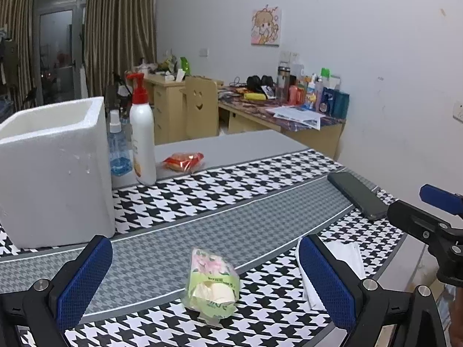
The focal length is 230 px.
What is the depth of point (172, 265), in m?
0.256
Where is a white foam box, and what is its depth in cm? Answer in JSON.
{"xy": [42, 164], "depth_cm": 20.1}
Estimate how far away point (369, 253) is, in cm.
26.1
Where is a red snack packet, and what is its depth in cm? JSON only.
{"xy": [181, 162], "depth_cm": 45.3}
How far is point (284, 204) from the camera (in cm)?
37.3
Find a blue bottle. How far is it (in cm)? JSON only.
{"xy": [120, 162], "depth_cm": 42.7}
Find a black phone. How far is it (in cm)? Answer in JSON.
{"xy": [351, 187], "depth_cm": 40.5}
